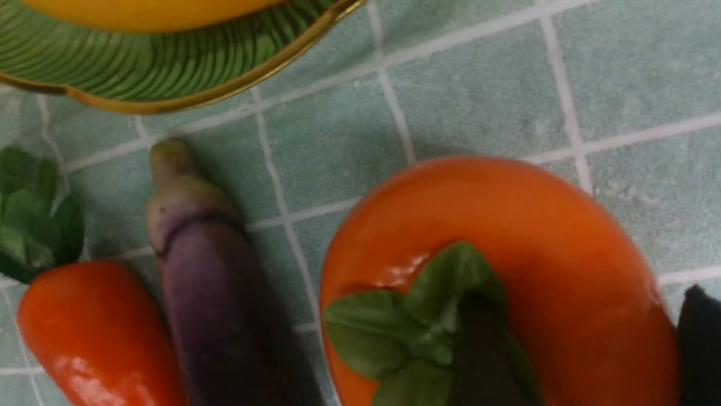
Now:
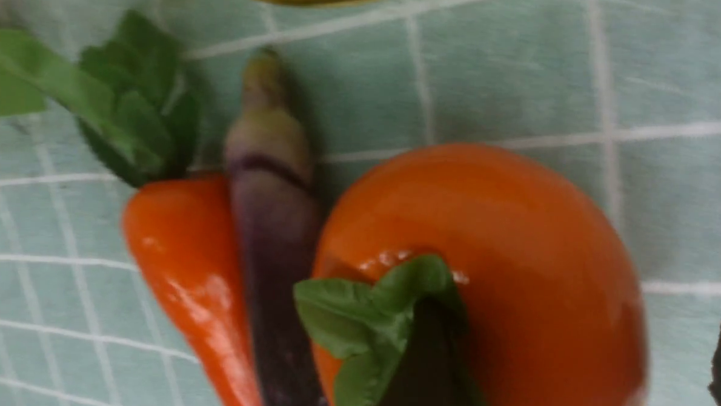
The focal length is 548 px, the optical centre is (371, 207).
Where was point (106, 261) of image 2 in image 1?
[4, 369]
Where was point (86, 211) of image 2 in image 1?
out of view
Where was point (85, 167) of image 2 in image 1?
out of view
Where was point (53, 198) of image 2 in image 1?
out of view
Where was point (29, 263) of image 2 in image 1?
out of view
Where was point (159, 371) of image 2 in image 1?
out of view
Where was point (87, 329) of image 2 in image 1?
out of view
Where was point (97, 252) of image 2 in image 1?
out of view
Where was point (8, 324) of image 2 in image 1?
out of view
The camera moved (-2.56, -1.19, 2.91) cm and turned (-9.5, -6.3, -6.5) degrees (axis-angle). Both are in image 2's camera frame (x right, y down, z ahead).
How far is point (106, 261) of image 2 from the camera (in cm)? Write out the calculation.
Match in image 1: (4, 369)
Lens distortion: small
Without the rotation = (4, 369) rotated by (9.5, 6.3, 6.5) degrees = (85, 232)
Disparity in y = 232 - 261 = -29 px
Pixels from centre = 232 - 207 = 25 px
Depth = (focal length · move down - pixels from centre · move ahead) / disparity = (548 · (-1.19) - 25 · 2.91) / (-29) = (-652.12 - 72.75) / (-29) = -724.87 / (-29) = 25.0 cm
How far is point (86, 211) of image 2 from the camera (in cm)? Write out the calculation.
Match in image 1: out of view, so can't triangulate
Depth ≈ 25.4 cm
